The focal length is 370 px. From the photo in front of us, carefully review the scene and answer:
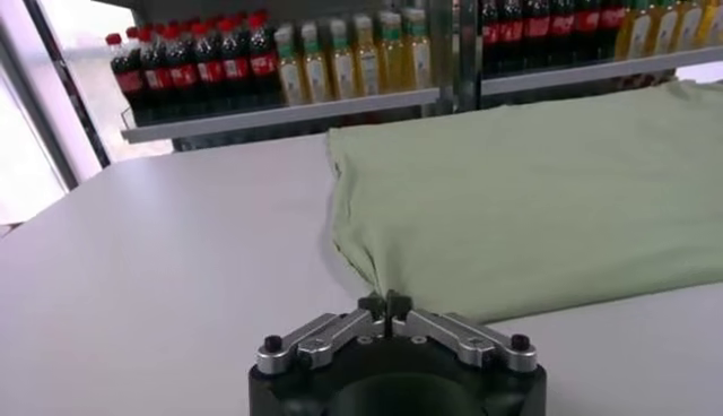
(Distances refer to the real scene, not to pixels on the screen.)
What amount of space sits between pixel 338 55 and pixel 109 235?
0.525m

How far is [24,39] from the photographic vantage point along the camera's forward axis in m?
1.491

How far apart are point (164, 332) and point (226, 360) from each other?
4.8 centimetres

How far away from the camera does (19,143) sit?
1686 millimetres

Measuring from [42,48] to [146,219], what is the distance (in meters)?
1.777

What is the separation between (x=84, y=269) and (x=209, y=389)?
16.4cm

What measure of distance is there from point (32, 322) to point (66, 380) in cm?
6.6

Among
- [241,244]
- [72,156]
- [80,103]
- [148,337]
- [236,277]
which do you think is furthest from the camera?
[72,156]

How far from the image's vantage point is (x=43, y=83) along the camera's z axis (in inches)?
62.09

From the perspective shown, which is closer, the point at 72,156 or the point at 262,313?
the point at 262,313

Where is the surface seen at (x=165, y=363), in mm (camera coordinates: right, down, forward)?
(-105, 80, 197)

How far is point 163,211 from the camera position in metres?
0.331

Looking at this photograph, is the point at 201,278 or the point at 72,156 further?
the point at 72,156

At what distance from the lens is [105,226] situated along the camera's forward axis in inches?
12.66

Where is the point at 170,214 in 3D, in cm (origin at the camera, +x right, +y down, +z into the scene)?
(-16.9, 0.0, 32.6)

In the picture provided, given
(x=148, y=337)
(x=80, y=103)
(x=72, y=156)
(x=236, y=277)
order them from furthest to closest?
1. (x=72, y=156)
2. (x=80, y=103)
3. (x=236, y=277)
4. (x=148, y=337)

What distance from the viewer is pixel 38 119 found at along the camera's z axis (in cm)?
159.3

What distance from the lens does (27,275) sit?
27.4cm

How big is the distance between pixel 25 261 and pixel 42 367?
0.435 ft

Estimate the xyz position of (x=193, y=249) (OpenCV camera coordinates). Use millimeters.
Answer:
(-127, 26, 280)

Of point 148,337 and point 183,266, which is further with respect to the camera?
point 183,266

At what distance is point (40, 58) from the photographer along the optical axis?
1.532 m

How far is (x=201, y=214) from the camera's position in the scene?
0.322 meters
